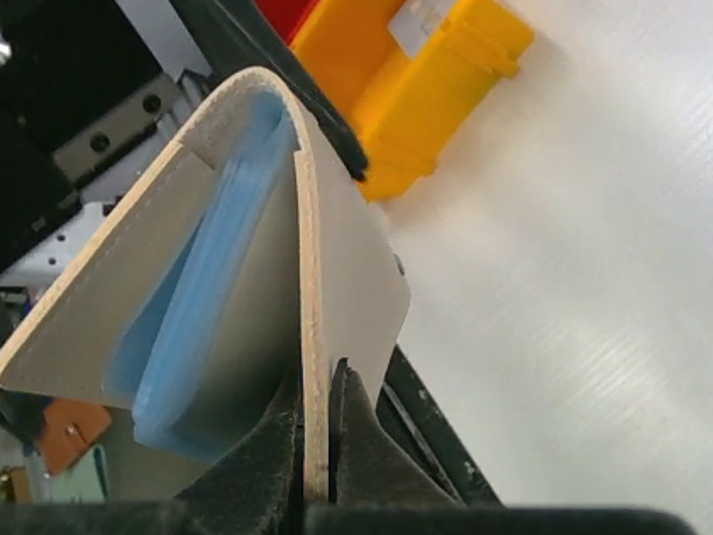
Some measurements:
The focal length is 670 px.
Q: What's the range from the camera to the spot at pixel (187, 383) (m)?
A: Close to 0.115 m.
Q: Compare the spot at pixel (583, 198) with the spot at pixel (126, 498): which one is closer to the camera?
A: The spot at pixel (583, 198) is closer.
Q: How far away does the spot at pixel (581, 427) sit from the point where this was shot (m)?
A: Looks like 0.381 m.
Q: Camera-wise, the spot at pixel (625, 77) or the spot at pixel (116, 22), which is closer?
A: The spot at pixel (116, 22), by the look of it.
